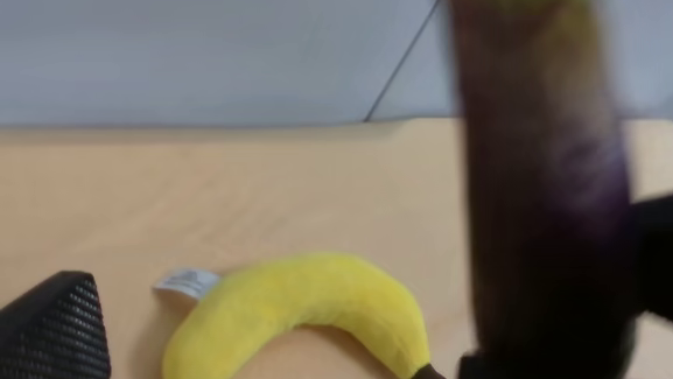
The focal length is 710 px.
[request] Distance from the jaw tips to the banana located at (292,314) along the approach axis?
[reply] Around 24.5 cm to go.
[request] How should I move — left/right, up/down — so the gripper aims at the banana located at (292,314)?
[reply] Translate 5.0 cm left and 18.3 cm down.
